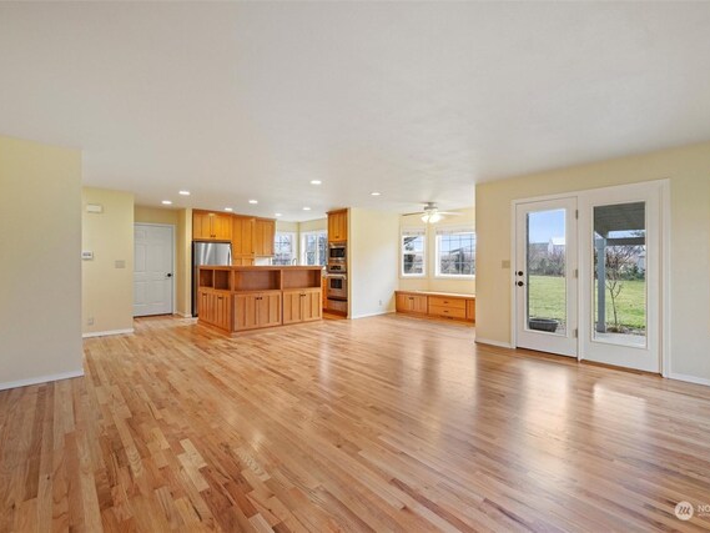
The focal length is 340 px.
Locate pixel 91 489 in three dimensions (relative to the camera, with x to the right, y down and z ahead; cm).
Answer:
(-142, 121, 191)

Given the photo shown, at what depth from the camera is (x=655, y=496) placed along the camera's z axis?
5.75 feet

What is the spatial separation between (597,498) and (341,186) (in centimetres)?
476

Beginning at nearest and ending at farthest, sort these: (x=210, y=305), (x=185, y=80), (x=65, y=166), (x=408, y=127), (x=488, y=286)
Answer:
(x=185, y=80), (x=408, y=127), (x=65, y=166), (x=488, y=286), (x=210, y=305)

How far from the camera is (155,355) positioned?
4650mm

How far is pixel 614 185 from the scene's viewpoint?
12.9 ft

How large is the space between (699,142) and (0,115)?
6473 millimetres

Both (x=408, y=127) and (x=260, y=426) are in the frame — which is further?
(x=408, y=127)

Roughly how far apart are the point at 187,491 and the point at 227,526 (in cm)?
40

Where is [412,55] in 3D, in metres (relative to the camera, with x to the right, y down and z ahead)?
(0.34, -1.25, 2.00)

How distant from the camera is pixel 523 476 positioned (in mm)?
1940

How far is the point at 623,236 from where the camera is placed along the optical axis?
3.90 meters

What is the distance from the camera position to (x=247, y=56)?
2.06 metres

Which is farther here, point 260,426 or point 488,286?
point 488,286

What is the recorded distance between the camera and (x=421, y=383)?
11.4ft

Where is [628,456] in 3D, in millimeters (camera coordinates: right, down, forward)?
(1754, 1215, 2116)

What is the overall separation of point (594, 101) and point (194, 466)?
3731 mm

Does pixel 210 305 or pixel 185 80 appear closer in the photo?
pixel 185 80

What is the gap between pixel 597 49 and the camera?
1.90 meters

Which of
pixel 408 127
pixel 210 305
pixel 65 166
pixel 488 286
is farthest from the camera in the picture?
pixel 210 305

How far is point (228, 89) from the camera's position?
2.46 m

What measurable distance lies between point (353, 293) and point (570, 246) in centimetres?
453

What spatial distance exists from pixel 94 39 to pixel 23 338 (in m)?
3.18
